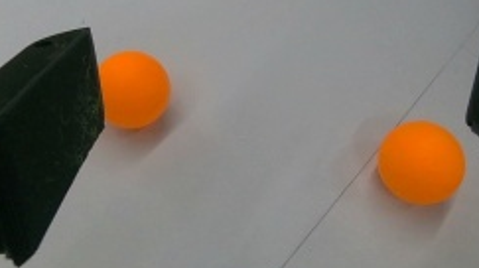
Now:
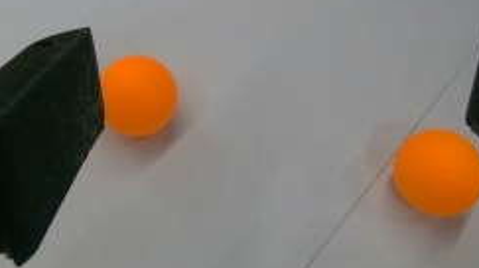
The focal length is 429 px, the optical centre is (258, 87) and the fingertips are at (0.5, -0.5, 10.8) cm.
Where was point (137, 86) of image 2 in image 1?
[130, 80]
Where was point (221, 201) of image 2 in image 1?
[212, 192]
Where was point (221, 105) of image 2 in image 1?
[213, 100]
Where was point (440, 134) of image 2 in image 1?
[422, 126]
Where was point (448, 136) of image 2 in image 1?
[430, 128]
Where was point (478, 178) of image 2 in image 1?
[457, 167]
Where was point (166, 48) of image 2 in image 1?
[160, 46]
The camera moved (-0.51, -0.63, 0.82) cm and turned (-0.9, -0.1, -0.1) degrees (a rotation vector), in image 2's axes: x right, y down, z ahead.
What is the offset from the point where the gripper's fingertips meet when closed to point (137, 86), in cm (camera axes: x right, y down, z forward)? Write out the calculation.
Match in image 1: (130, 80)
Lens distortion: small
Without the rotation = (130, 80) rotated by (0.9, 0.1, 0.1) degrees = (131, 73)
Disparity in y = 73 − 86 = -13 px
Pixels from centre = 73 − 87 = -14 px
Depth = (focal length × move down − pixels from centre × move ahead) / disparity = (429 × (-0.63) − (-14) × 0.82) / (-13) = (-270.27 − (-11.48)) / (-13) = -258.79 / (-13) = 19.9 cm
Right of the camera = (x − centre x) × depth / focal length = (137 − 258) × 19.9 / 429 = -5.6 cm
Down from the camera = (y − centre y) × depth / focal length = (86 − 87) × 19.9 / 429 = 0.0 cm
From the fingertips = (right, down, depth) − fingertips = (-5.6, 0.0, 19.9) − (0.5, -0.5, 10.8) = (-6.1, 0.5, 9.1) cm
Would closing now pinch that exact spot? no
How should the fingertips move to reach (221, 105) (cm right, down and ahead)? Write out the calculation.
Match in image 1: (213, 100)
Lens distortion: small
Without the rotation = (213, 100) rotated by (0.9, 0.1, 0.1) degrees = (214, 93)
Disparity in y = 93 − 105 = -12 px
Pixels from centre = 93 − 87 = 6 px
Depth = (focal length × move down − pixels from centre × move ahead) / disparity = (429 × (-0.63) − 6 × 0.82) / (-12) = (-270.27 − 4.92) / (-12) = -275.19 / (-12) = 22.9 cm
Right of the camera = (x − centre x) × depth / focal length = (221 − 258) × 22.9 / 429 = -2.0 cm
Down from the camera = (y − centre y) × depth / focal length = (105 − 87) × 22.9 / 429 = 1.0 cm
From the fingertips = (right, down, depth) − fingertips = (-2.0, 1.0, 22.9) − (0.5, -0.5, 10.8) = (-2.5, 1.5, 12.1) cm
Would closing now pinch that exact spot? no
